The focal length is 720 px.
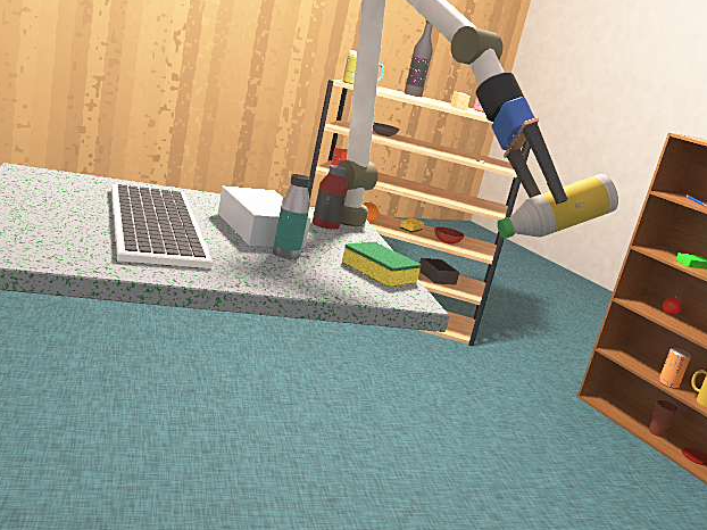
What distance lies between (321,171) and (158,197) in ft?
5.368

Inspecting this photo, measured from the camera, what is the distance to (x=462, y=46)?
1164 mm

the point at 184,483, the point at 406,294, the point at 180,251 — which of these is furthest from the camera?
the point at 184,483

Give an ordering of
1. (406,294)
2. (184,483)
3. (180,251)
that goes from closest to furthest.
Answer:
(180,251), (406,294), (184,483)

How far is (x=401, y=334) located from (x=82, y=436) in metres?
1.381

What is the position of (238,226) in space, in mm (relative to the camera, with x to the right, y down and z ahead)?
(-195, -64, 1224)

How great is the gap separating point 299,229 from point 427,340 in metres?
1.817

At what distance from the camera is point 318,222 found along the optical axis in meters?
1.374

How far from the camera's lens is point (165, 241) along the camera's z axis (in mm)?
1062

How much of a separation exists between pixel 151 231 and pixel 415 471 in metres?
1.194

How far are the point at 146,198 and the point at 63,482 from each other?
79.1 cm

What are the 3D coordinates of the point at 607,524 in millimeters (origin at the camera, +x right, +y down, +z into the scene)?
(685, 701, 1947)

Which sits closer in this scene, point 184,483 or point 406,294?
point 406,294

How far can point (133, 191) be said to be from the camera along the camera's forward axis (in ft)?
4.174

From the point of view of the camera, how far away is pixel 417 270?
1169 millimetres

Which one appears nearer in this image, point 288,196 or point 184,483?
point 288,196

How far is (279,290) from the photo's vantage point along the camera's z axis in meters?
1.021

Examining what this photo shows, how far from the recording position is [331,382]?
7.802 ft

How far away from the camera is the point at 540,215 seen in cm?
107.2

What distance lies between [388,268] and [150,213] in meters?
0.398

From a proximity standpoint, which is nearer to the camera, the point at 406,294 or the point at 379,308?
the point at 379,308

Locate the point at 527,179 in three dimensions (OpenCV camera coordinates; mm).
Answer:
(281, -138, 1159)

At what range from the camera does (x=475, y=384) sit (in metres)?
2.593
